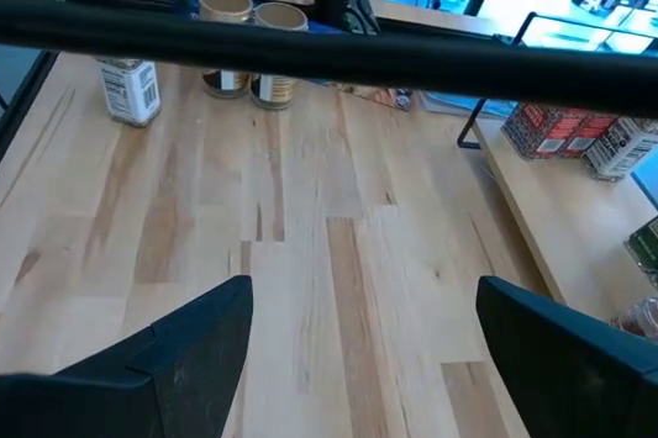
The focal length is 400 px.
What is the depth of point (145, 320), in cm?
32.3
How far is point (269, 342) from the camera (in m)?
0.33
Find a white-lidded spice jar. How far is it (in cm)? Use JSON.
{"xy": [129, 74], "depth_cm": 39.5}
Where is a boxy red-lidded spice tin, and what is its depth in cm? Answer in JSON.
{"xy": [540, 127], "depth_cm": 46.0}
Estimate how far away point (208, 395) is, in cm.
7.7
